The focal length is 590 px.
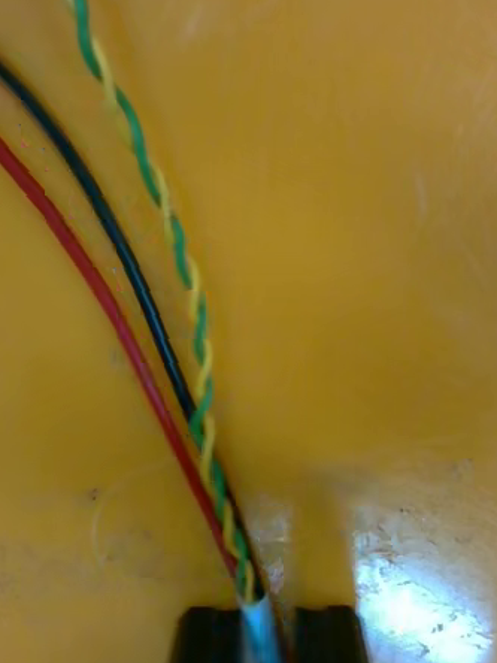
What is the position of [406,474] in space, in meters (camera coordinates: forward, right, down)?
(0.087, 0.024, 0.021)

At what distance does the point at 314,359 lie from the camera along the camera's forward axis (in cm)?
8.0

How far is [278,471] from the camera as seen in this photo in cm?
8.7

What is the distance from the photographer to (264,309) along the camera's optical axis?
7.8cm

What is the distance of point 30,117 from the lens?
70 millimetres

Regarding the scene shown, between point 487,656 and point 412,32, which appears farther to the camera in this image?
point 487,656

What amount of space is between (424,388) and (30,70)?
0.208ft

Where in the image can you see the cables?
[167,353]

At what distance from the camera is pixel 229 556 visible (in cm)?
9.3

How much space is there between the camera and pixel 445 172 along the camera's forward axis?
70mm

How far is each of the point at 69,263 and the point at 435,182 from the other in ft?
0.153

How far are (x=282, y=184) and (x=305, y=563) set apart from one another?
2.34 inches

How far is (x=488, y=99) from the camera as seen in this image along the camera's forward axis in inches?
2.64

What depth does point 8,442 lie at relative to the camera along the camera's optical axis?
0.285 ft

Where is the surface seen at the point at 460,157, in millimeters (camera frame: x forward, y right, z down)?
(69, 25, -21)

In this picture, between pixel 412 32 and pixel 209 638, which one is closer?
pixel 412 32
